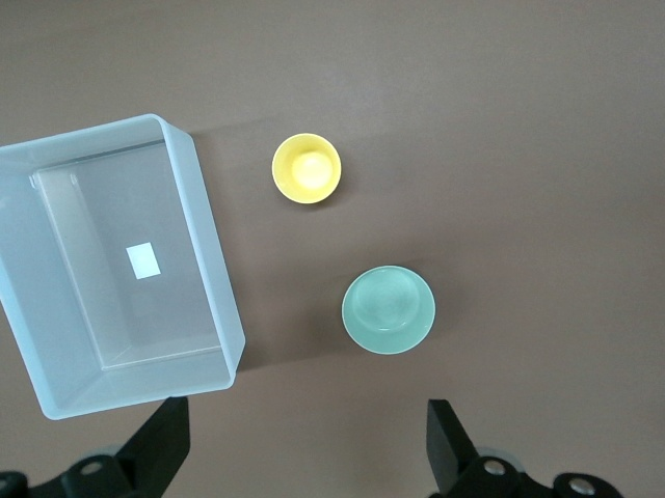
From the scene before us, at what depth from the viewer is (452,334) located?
1.866 ft

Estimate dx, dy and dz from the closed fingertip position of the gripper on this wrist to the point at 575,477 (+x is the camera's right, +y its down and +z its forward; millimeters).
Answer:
(69, -7, -66)

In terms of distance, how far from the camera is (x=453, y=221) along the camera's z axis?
53.7 cm

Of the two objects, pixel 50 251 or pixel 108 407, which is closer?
pixel 108 407

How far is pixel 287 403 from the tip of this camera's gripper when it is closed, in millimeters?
463

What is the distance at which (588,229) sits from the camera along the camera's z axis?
0.535m

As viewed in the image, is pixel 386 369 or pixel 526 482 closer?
pixel 526 482

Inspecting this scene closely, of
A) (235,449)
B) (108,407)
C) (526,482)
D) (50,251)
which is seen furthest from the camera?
(235,449)

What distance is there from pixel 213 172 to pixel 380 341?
318mm

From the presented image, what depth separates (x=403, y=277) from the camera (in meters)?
0.551

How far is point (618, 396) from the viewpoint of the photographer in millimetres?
583

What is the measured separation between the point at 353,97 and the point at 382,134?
0.059 m

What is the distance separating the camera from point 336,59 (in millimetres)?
499

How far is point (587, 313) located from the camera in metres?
0.559

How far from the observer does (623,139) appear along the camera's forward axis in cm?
51.2

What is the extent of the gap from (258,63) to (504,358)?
1.707 ft

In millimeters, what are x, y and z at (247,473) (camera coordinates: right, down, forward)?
(-136, 342, 620)

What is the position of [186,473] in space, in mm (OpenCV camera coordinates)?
(-232, 343, 622)

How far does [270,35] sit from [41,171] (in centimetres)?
35.2

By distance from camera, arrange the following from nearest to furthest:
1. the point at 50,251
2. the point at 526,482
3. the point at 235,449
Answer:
the point at 526,482 < the point at 50,251 < the point at 235,449

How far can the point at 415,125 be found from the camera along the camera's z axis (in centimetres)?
51.3

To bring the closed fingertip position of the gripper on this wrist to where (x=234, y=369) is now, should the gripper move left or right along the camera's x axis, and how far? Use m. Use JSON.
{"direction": "left", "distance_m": 0.113}

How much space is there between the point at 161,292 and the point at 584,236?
584mm

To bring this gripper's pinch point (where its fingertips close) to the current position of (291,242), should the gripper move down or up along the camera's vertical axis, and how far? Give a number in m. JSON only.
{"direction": "up", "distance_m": 0.078}

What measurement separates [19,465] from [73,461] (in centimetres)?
8.3

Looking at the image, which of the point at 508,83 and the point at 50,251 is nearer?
the point at 508,83

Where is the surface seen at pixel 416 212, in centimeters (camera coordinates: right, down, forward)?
(10.7, -5.5, 53.5)
